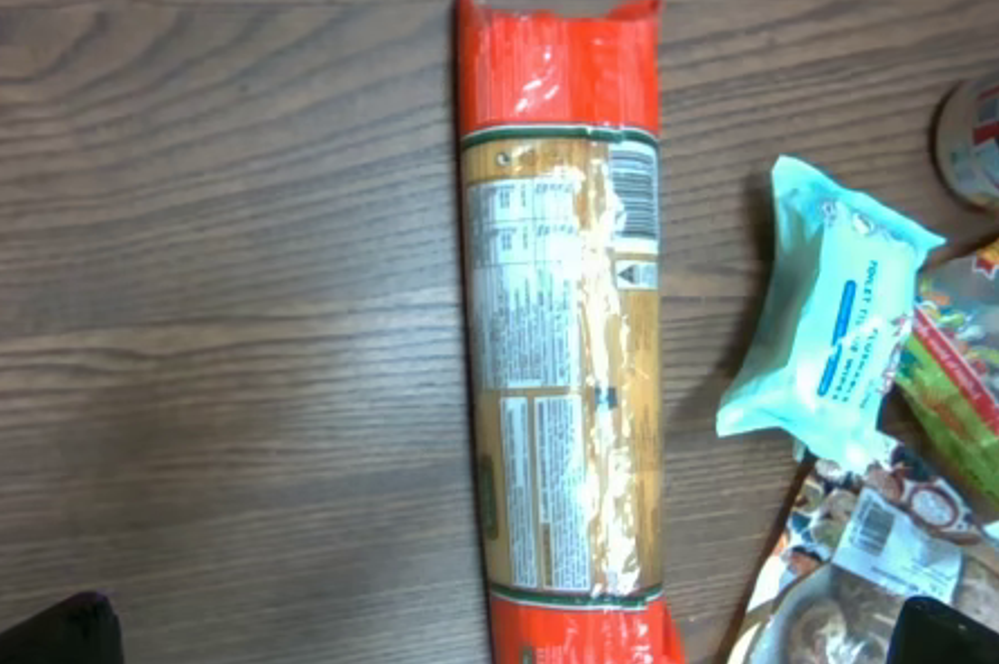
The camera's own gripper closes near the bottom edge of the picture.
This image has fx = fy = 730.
Q1. Compute the left/right, up/down and forward/back components of the move to the barcode located at column 634, row 160, in the hand frame.
a: right 5.6 cm, down 2.3 cm and forward 22.6 cm b: right 5.6 cm, up 2.3 cm and forward 22.6 cm c: left 5.6 cm, up 2.3 cm and forward 22.6 cm d: left 5.6 cm, down 2.3 cm and forward 22.6 cm
A1. b: right 5.6 cm, up 2.3 cm and forward 22.6 cm

Q2. In the left-right direction, how far is the white printed label located at column 892, row 555 from the fingers?
a: left 17.8 cm b: right 17.8 cm
A2. b: right 17.8 cm

Q3. lateral offset of the packet located at column 809, row 389 from the gripper fingers?
a: left 12.7 cm b: right 12.7 cm
A3. b: right 12.7 cm

